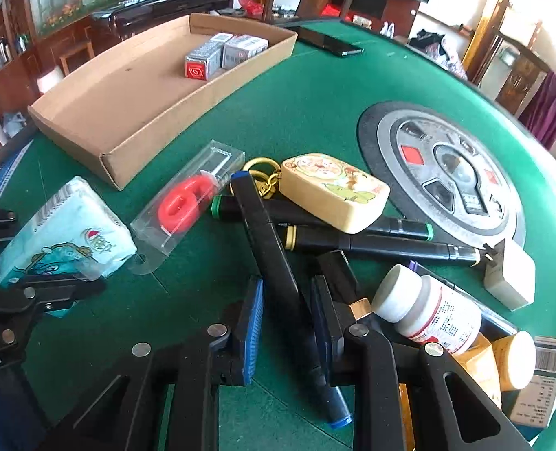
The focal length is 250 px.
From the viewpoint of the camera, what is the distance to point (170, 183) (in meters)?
0.151

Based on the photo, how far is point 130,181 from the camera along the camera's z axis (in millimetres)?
161

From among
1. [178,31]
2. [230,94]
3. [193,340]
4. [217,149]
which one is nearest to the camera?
[193,340]

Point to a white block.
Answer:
(508, 271)

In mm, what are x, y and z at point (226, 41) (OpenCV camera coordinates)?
(-63, -219, 236)

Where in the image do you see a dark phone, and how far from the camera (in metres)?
(329,43), 0.332 metres

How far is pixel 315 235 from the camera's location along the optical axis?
0.137 m

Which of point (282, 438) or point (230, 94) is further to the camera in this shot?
point (230, 94)

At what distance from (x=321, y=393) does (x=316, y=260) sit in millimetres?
70

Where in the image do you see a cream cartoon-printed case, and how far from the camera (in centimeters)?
[334, 192], 13.1 centimeters

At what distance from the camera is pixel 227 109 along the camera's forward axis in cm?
21.4

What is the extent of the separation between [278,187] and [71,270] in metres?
0.135

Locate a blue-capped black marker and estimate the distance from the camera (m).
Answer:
(276, 275), 0.115 m

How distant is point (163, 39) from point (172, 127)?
0.258 m

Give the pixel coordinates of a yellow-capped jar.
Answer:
(511, 361)

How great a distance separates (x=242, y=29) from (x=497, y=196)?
0.400m

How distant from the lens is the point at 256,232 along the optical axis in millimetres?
125

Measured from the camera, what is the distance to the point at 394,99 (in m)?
0.262

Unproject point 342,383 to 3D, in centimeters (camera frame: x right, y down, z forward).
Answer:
(2.0, 5.0, 6.6)

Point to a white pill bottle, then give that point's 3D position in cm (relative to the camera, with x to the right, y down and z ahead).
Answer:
(430, 307), at (7.3, 4.0, 10.0)

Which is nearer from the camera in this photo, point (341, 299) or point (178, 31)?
point (341, 299)

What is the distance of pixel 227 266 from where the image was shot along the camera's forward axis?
0.138 meters

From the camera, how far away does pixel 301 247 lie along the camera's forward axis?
13.7 cm
